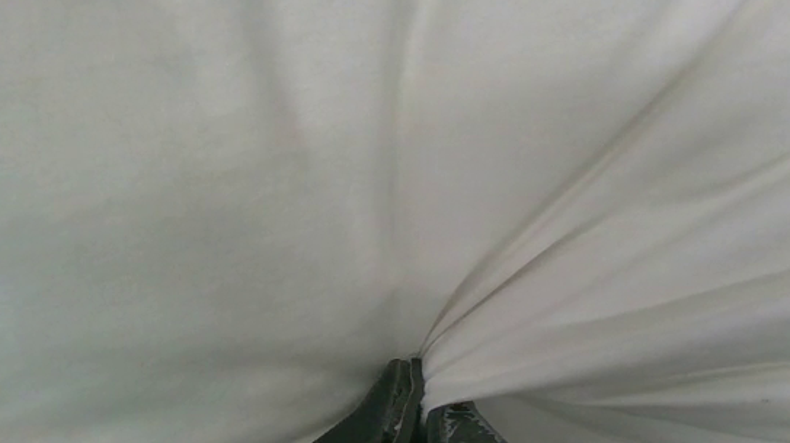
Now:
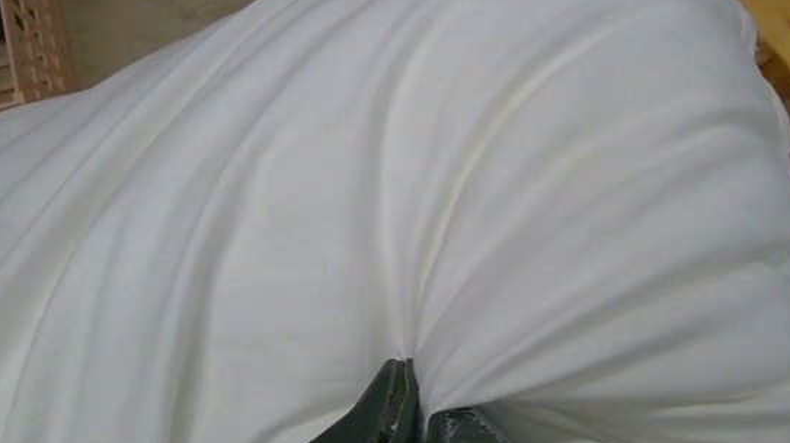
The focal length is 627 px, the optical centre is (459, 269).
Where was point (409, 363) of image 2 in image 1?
moved
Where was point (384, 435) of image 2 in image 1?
on the gripper
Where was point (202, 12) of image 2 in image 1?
out of view
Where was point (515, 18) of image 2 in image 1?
out of view
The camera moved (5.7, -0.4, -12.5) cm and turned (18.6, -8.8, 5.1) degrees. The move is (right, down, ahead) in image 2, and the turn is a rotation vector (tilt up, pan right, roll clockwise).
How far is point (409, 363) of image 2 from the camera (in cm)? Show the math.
In image 1: it moved, so can't triangulate
Depth ~ 13.7 cm
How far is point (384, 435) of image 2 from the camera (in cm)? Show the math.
In image 1: it moves with the camera, so can't triangulate
Depth ~ 9.5 cm
